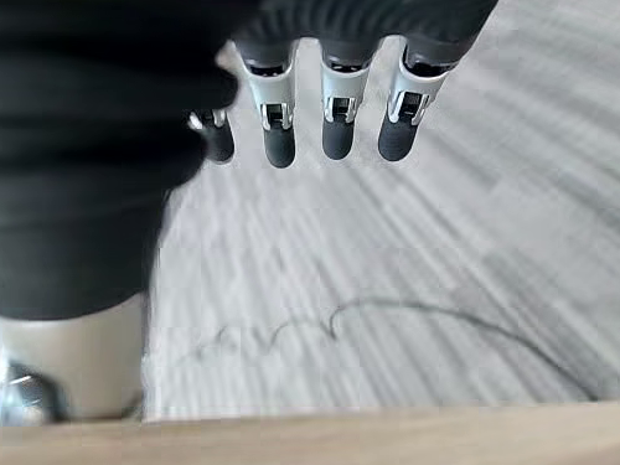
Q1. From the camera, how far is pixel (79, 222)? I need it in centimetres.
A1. 5.6

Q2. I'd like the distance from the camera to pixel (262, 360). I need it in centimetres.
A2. 109.8

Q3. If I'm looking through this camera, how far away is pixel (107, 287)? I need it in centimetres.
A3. 7.0

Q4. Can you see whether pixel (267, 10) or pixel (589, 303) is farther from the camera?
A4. pixel (589, 303)

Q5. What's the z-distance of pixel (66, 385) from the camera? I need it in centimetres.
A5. 8.4

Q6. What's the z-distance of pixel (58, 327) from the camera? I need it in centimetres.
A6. 7.3

